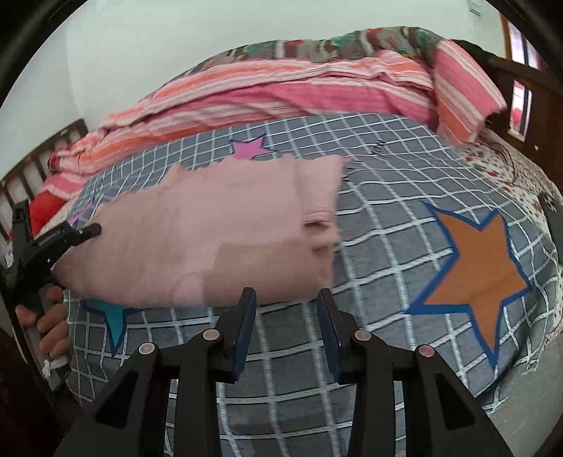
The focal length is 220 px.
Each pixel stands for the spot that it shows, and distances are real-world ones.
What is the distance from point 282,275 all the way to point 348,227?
95 mm

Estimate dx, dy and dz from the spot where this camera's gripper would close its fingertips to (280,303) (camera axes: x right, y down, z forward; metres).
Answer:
(-0.005, 0.015, 0.041)

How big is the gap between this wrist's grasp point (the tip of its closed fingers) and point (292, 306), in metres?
0.04

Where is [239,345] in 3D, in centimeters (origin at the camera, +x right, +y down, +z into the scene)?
(-1.8, 4.0, 7.6)

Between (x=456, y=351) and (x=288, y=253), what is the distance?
0.17 m

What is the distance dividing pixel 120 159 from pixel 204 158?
1.454 feet

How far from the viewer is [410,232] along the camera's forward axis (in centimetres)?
18.2

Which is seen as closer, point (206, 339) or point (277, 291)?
point (206, 339)

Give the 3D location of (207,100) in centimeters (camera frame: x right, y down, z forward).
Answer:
(-20.6, -36.8, 46.2)

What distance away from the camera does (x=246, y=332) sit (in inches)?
3.37

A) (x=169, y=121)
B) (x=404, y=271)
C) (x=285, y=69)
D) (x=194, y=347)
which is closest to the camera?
(x=194, y=347)

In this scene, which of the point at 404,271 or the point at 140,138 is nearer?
the point at 404,271

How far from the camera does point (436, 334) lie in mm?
137

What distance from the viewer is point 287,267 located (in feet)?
0.44

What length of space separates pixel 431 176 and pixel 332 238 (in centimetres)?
22.3

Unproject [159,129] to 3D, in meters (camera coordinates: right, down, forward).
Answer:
(-0.374, -0.329, 0.503)

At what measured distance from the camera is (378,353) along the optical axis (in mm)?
65

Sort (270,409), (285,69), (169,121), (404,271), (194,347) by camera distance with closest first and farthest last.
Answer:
(194,347) → (270,409) → (404,271) → (285,69) → (169,121)

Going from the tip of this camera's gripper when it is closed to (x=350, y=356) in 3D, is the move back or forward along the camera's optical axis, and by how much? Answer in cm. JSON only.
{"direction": "back", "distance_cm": 6.0}

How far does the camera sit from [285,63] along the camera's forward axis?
1.493 ft

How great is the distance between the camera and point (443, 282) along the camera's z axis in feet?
0.50

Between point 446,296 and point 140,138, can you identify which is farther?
point 140,138

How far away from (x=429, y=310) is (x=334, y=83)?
0.52m

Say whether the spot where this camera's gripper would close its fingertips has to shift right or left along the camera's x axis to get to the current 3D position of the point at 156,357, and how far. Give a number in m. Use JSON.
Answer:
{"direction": "left", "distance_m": 0.048}

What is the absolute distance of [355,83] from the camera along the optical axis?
405 millimetres

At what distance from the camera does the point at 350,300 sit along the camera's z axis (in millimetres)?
161

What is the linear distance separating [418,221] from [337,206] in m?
0.09
